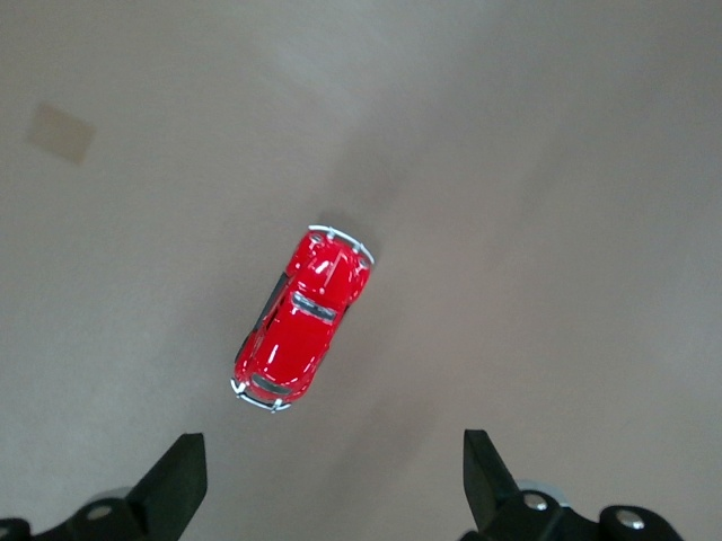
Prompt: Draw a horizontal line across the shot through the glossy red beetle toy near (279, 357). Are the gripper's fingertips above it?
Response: No

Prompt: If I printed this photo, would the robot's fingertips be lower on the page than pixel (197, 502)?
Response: No

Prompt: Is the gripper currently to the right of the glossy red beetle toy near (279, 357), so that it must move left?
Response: Yes

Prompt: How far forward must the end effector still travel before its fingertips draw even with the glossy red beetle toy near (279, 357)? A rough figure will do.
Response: 8 cm

